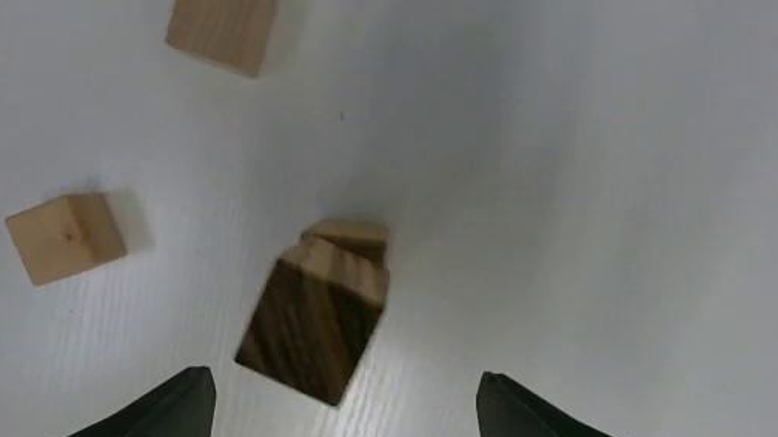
Operator: To keep a napkin apart from the wooden brick located at <68, 234>, which side of the photo, right or left, should it be placed on?
Options: left | right
Robot: right
Operator: Suppose the frame were flipped horizontally; would the darker-grained wood block located at <321, 303> then be rightward of the wooden brick located at <68, 234>?
Options: no | yes
Robot: no
